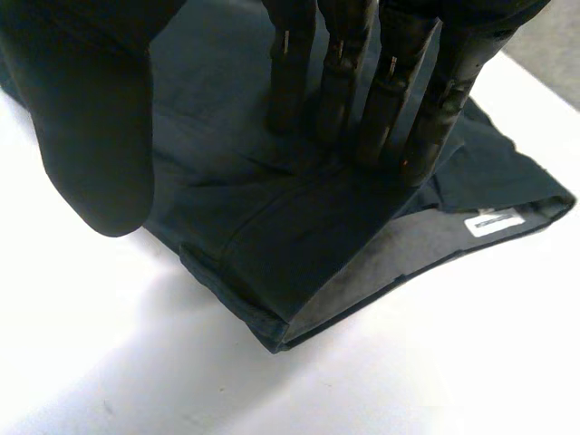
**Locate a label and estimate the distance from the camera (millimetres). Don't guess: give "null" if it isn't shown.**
[494, 222], 297 mm

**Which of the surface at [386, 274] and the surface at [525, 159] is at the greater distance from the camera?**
The surface at [525, 159]

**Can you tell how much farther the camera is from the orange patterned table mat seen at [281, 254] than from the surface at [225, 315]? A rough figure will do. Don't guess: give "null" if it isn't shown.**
null

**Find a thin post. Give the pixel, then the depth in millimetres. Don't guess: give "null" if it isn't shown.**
null

